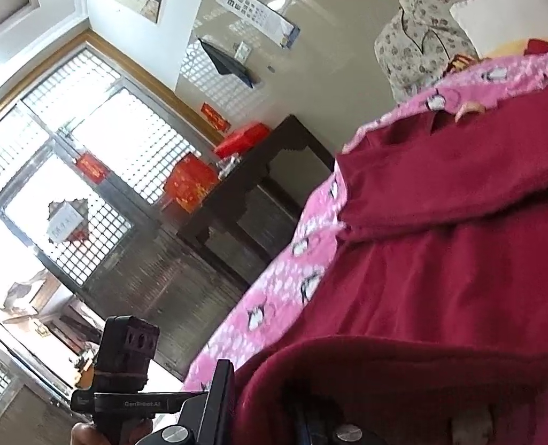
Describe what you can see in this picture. A dark red garment is laid out on a pink patterned bedspread in a tilted view of a room, with a bright barred window and dark wooden furniture behind it and parts of a black gripper at the bottom.
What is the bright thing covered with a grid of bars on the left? A window
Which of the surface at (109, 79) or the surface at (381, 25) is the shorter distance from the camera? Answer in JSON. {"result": "surface at (381, 25)"}
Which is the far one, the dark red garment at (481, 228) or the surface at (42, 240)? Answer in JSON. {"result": "surface at (42, 240)"}
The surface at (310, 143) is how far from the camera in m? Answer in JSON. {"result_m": 2.04}
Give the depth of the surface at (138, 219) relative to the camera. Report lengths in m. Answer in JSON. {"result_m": 2.39}
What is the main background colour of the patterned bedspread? Pink
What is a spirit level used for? It is used to check whether a surface is perfectly horizontal or vertical.
